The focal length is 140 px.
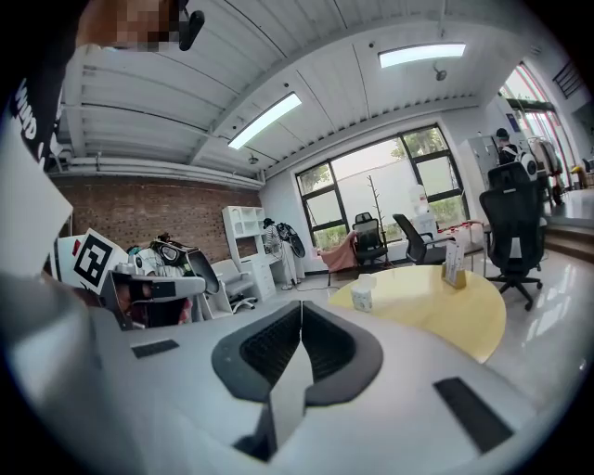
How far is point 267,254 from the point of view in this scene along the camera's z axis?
3.06 m

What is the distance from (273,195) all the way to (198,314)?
313.3 cm

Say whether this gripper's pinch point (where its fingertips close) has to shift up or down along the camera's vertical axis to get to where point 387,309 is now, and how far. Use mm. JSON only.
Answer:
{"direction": "down", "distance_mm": 190}

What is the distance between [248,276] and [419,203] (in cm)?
323.5

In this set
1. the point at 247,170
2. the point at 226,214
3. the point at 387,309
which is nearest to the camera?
the point at 387,309

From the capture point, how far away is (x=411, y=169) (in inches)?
89.23

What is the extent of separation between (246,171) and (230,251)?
2085 millimetres

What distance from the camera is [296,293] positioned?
2436mm

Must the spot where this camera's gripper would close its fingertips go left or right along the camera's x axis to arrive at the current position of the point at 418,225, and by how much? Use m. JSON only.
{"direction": "right", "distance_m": 1.938}

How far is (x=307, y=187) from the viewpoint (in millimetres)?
3508

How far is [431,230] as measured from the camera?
5.814 ft

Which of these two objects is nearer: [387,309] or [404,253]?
[387,309]

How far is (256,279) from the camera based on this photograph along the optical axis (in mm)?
2367

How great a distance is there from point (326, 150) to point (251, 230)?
2449 millimetres

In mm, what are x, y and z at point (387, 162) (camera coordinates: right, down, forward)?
(1838, -1494, 2515)

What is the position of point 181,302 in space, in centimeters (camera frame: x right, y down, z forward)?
(-17.6, 10.3, 15.5)

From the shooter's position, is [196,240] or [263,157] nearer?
[196,240]

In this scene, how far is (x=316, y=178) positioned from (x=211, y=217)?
258.3cm

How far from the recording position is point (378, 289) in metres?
0.51

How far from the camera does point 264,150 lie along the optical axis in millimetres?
2708

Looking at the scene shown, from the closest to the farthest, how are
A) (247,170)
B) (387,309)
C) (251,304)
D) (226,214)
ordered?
(387,309), (251,304), (226,214), (247,170)

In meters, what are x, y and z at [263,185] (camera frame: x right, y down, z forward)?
(-0.984, -1.242, 3.447)

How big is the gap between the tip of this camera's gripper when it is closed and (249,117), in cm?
253.8

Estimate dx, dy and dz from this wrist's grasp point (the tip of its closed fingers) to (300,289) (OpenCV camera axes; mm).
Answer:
(-9, 1043, 2458)

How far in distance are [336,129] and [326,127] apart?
25.6cm

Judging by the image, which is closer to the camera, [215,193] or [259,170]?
[215,193]

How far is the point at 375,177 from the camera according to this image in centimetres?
268.4
